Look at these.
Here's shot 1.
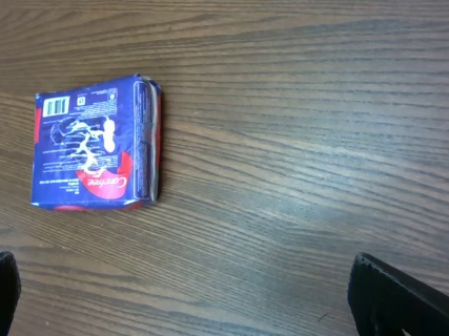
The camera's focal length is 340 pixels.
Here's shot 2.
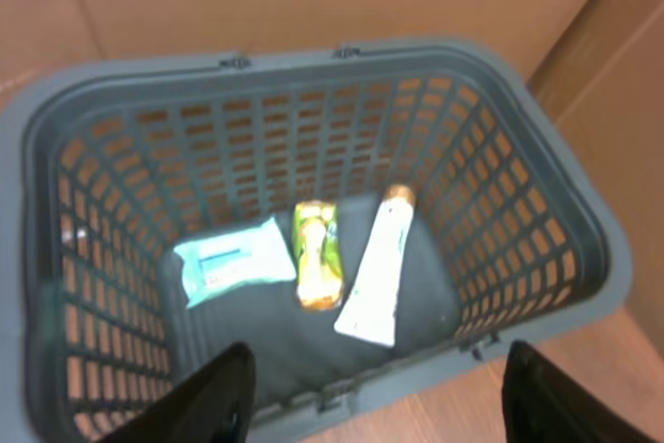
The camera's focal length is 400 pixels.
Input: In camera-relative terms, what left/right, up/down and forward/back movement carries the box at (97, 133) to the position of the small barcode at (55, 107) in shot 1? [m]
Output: 0.049 meters left, 0.027 meters up, 0.027 meters forward
